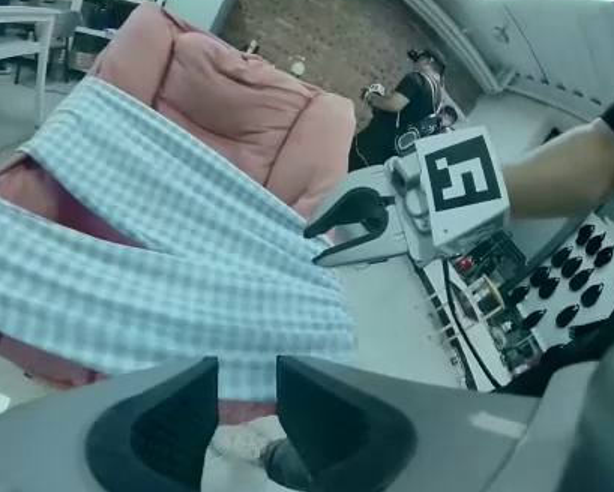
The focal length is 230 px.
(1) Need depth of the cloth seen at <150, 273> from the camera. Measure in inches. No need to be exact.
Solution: 9 inches
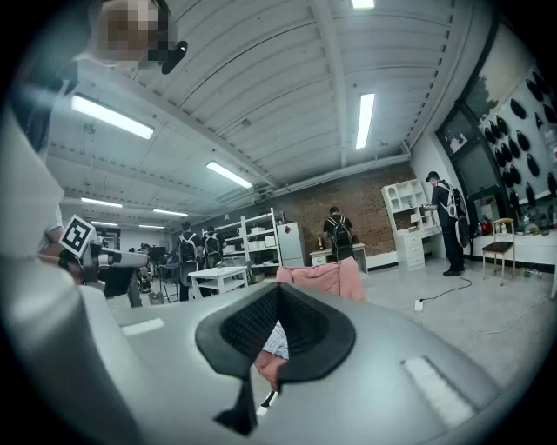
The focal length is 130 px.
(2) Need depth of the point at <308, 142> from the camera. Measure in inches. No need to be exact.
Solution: 95 inches
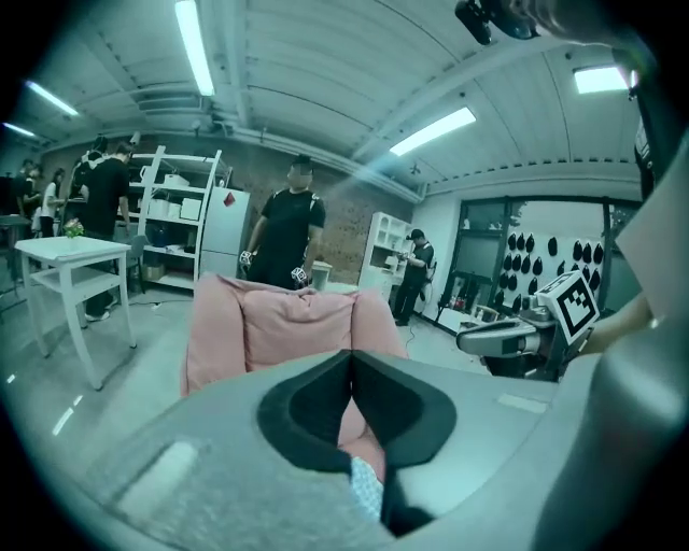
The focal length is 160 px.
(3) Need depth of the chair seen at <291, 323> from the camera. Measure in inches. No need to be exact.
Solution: 18 inches
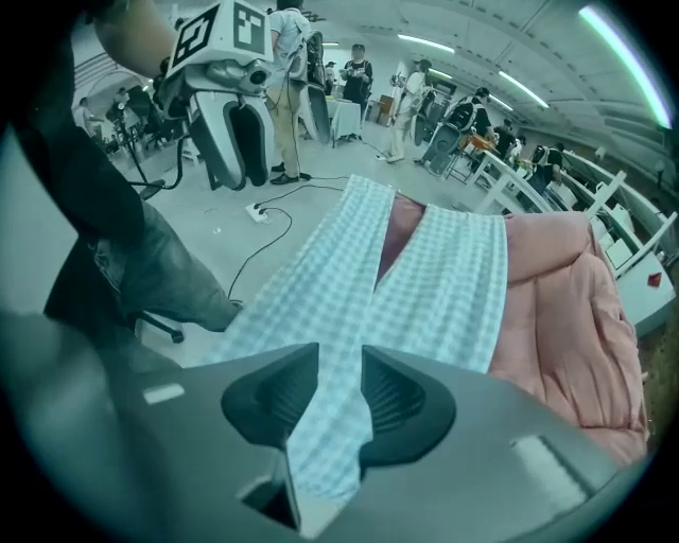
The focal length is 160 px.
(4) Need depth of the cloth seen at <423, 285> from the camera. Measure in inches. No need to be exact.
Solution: 10 inches
